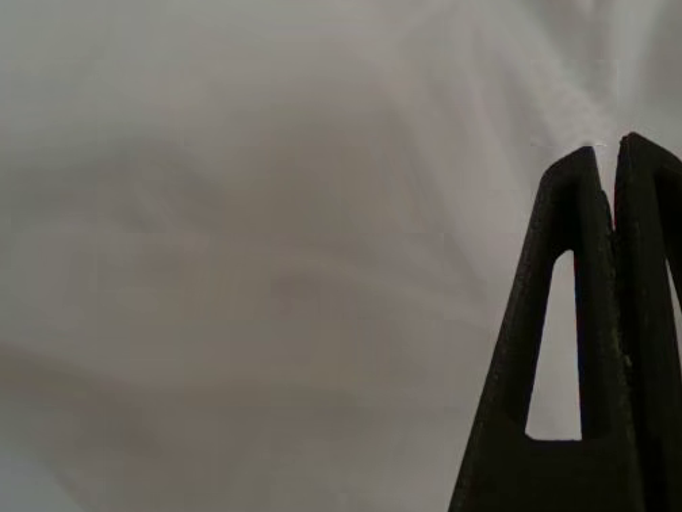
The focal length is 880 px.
(1) Based on this photo, what's the distance between the spot at <406, 53> and the spot at <42, 469>? [cm] Just the number.
Solution: 10.6
(2) Can you tell if the spot at <506, 243> is more than 30 cm away from the camera? True or false?
Solution: False
(3) What distance is the spot at <425, 449> from the camera at? [cm] Just the number.
Solution: 17.3
(4) I'd like to know the distance between the spot at <60, 156> and the spot at <425, 449>. [cm] Just the number.
Solution: 8.7
